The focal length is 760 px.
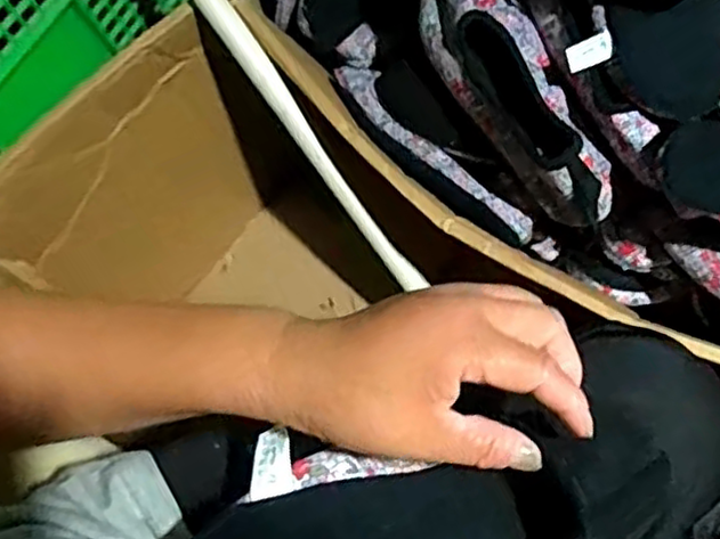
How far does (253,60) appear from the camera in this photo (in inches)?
27.26

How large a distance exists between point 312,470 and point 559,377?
137 millimetres

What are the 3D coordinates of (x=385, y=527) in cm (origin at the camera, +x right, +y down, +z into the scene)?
(1.4, 12.8, 38.0)

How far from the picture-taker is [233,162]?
0.877 metres

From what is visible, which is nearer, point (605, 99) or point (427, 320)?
point (427, 320)

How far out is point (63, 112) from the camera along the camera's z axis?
2.286ft

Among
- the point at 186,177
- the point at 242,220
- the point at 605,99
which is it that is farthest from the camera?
the point at 242,220

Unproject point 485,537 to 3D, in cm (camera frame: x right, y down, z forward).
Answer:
(6.6, 14.0, 38.8)

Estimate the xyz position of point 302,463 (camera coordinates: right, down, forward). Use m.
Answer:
(-0.025, 0.097, 0.392)

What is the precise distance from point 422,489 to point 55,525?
0.205 m

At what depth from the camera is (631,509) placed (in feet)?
1.160

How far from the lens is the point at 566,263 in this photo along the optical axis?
67.9cm

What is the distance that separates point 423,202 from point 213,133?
287mm

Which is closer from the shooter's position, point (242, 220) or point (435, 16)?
point (435, 16)

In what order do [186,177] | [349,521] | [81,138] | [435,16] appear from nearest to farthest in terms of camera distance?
[349,521] < [435,16] < [81,138] < [186,177]

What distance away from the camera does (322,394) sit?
32.7cm

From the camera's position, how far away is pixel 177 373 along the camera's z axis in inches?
13.78

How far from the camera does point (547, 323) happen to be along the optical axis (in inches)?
13.50

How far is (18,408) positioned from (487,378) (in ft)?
0.668

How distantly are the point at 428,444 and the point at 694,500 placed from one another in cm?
19.0

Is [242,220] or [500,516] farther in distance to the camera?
[242,220]

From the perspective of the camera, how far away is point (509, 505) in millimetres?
392

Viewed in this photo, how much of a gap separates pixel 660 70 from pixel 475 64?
15.3 centimetres
